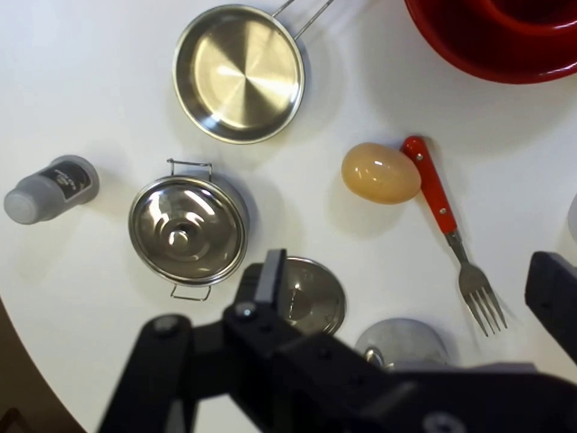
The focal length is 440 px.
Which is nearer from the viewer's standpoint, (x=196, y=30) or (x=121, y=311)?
(x=196, y=30)

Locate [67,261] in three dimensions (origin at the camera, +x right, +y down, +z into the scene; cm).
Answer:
(-20.9, 4.3, 43.8)

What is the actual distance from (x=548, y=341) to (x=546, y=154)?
0.179m

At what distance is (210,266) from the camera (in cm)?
37.3

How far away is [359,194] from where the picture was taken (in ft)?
1.072

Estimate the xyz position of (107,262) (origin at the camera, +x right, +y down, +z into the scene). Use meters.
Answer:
(-0.169, 0.043, 0.430)

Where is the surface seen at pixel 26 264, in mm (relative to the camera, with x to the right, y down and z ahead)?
(-253, 46, 450)

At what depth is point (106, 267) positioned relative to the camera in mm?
432

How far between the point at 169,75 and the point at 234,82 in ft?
0.189

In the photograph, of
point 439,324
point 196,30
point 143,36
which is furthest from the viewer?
point 439,324

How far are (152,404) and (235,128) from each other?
28.5 cm

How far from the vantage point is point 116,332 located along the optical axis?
45.9 centimetres

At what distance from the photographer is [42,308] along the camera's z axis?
46.7cm

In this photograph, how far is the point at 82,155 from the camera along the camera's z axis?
1.298ft

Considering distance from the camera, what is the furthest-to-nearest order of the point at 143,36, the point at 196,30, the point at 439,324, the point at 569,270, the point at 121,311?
the point at 121,311 > the point at 439,324 > the point at 143,36 > the point at 196,30 > the point at 569,270

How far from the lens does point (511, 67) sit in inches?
10.30

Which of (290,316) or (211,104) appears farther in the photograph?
(290,316)

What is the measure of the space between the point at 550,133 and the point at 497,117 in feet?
0.141

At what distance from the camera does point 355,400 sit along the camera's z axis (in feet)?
0.263

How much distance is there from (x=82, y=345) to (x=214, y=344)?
0.422m

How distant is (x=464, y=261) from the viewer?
0.369 metres

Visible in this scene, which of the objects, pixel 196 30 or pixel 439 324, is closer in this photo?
pixel 196 30

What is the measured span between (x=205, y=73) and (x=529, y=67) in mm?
225
